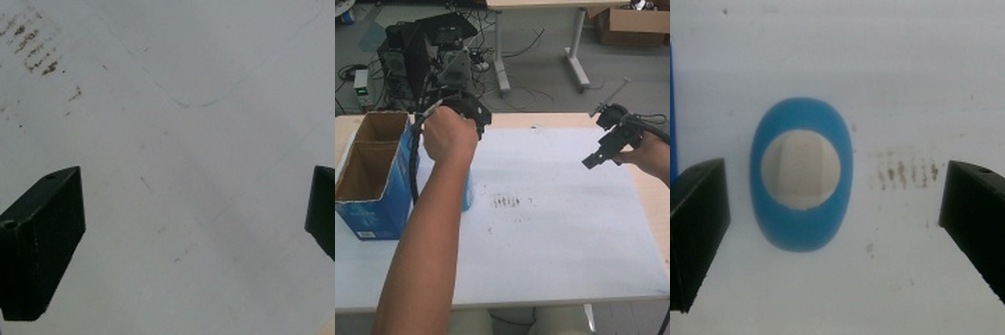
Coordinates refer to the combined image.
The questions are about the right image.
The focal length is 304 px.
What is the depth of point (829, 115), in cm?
30.8
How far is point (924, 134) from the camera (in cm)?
31.0
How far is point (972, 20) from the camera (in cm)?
30.3
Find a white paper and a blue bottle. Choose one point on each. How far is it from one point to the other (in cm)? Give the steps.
White paper: at (929, 83), depth ~ 30.7 cm
Blue bottle: at (801, 183), depth ~ 11.8 cm
Gap across the image ~ 15.7 cm
Depth gap = 30.7 - 11.8 = 18.9 cm
Straight-line distance = sqrt(gap across the image**2 + depth gap**2) = sqrt(15.7**2 + 18.9**2) = 24.6 cm
